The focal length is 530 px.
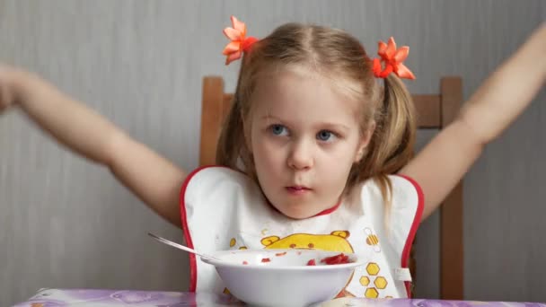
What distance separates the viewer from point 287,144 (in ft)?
2.60

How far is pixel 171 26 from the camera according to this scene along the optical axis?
1.22 m

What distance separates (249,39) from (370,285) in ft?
1.47

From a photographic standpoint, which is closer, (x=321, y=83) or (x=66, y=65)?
(x=321, y=83)

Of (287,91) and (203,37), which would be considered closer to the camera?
(287,91)

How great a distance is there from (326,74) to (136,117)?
0.58m

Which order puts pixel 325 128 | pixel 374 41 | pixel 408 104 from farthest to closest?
pixel 374 41, pixel 408 104, pixel 325 128

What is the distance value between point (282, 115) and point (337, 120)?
8cm

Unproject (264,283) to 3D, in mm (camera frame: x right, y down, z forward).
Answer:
(-8, 122, 497)

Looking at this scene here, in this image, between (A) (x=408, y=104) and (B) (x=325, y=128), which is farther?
(A) (x=408, y=104)

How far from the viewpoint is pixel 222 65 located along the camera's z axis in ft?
3.97

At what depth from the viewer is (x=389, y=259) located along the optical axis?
2.91 ft

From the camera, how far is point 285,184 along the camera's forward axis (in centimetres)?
81

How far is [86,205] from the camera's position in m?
1.24

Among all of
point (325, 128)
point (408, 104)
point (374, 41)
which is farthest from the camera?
point (374, 41)

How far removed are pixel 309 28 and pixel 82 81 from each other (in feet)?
2.04

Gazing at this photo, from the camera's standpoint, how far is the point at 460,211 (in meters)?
1.07

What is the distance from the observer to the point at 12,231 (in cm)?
127

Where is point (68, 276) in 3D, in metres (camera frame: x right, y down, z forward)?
(-0.48, 0.29, 1.25)

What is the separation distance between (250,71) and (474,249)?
65 centimetres

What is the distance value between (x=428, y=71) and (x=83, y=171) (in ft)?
2.70

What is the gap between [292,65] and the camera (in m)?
0.81

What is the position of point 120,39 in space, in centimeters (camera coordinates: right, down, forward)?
(-35, -27, 123)
